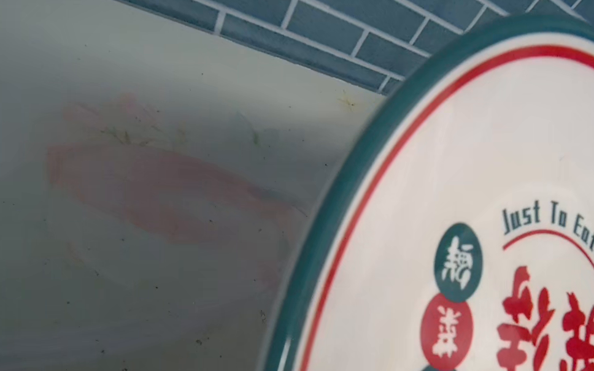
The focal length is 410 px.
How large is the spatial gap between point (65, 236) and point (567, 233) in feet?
0.90

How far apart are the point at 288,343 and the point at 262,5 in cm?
46.9

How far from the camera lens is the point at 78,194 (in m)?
0.30

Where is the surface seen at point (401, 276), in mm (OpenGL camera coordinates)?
(21, -17, -80)

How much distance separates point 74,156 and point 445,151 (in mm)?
288

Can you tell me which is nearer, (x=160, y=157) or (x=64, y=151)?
(x=64, y=151)

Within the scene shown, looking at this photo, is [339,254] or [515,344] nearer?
[339,254]

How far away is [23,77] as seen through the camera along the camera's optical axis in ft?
1.12

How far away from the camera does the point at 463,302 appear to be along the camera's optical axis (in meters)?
0.09

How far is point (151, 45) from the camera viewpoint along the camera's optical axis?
414mm

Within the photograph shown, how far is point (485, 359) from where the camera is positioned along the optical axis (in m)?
0.09

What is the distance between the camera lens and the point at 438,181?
88mm

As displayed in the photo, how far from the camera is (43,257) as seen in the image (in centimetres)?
26.8

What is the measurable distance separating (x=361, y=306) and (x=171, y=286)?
0.24 metres

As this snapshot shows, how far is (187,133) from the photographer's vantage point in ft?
1.22

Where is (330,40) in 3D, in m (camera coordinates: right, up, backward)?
(0.045, 0.150, -0.530)

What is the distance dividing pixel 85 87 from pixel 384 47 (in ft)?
1.09

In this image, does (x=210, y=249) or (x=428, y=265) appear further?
(x=210, y=249)

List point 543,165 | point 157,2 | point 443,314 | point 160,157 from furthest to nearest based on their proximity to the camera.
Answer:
point 157,2
point 160,157
point 543,165
point 443,314

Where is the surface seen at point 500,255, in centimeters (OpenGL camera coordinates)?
(5.3, -1.7, -10.0)

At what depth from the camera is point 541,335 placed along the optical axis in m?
0.10

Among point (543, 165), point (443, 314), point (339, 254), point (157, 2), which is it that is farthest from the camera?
point (157, 2)

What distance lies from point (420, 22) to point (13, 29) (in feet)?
1.27
